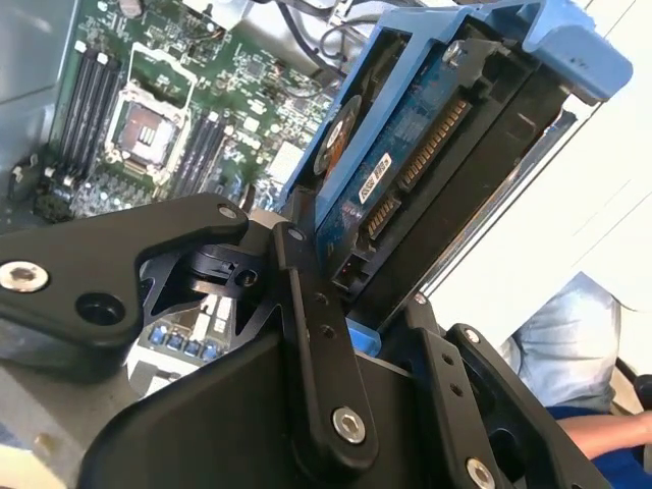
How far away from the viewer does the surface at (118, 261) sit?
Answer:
around 7.6 cm
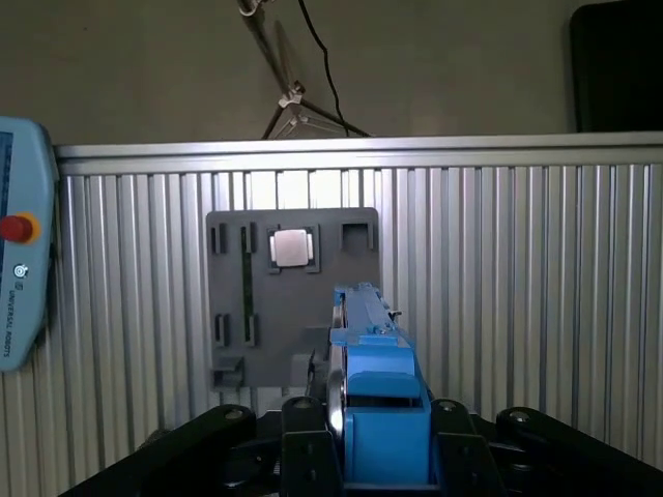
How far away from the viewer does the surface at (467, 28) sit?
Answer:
around 127.4 cm
